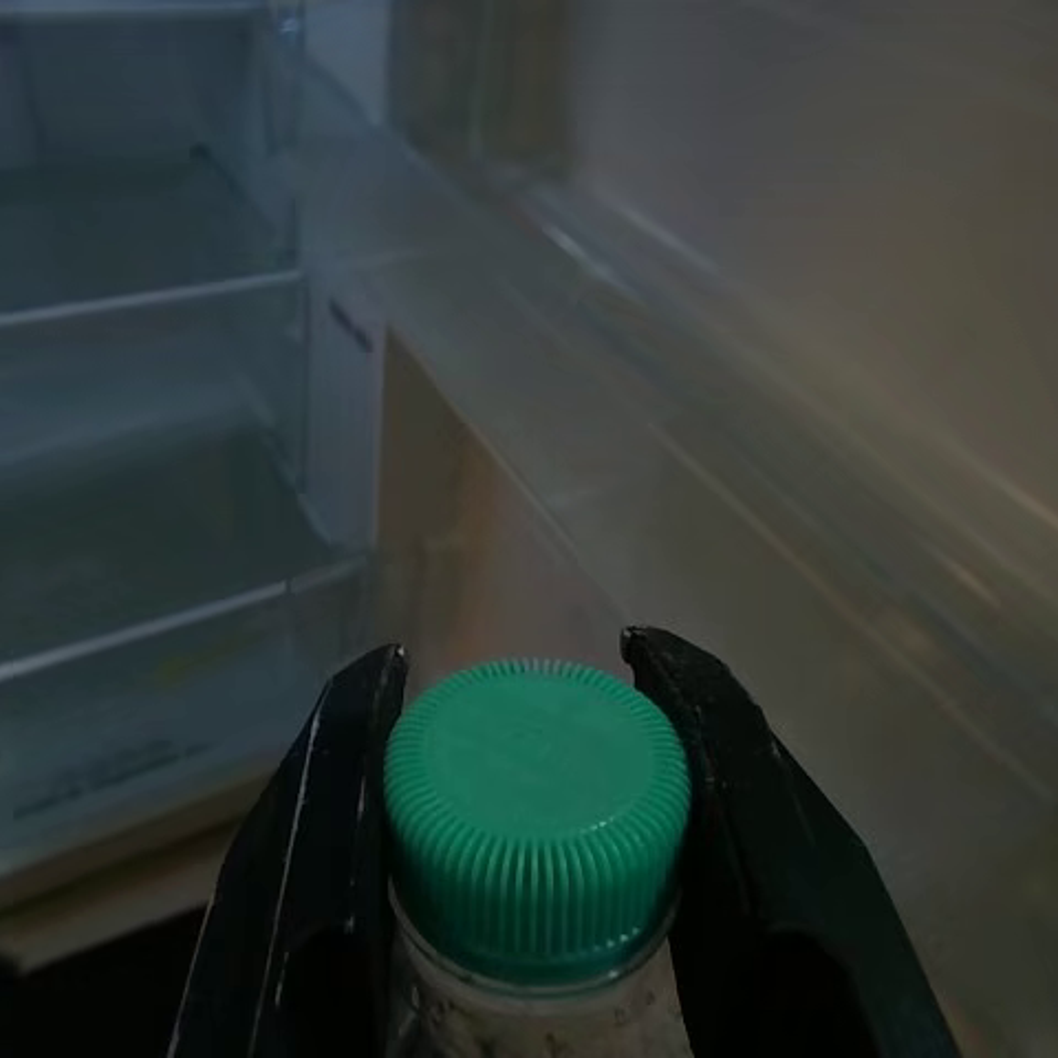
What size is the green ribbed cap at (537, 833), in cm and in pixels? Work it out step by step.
Real size ≈ 2.9 cm
Opposite edges: (537, 662), (537, 984)
Size in pixels = 984 - 662 = 322 px
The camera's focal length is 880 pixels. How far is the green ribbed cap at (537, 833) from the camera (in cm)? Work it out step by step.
Depth = focal length · real size / size in pixels = 880 · 2.9 / 322 = 7.9 cm
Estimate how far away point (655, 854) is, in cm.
7.1
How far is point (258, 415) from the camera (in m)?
0.72
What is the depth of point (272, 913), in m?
0.07
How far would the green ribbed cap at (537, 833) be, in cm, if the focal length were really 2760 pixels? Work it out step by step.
Depth = focal length · real size / size in pixels = 2760 · 2.9 / 322 = 24.9 cm
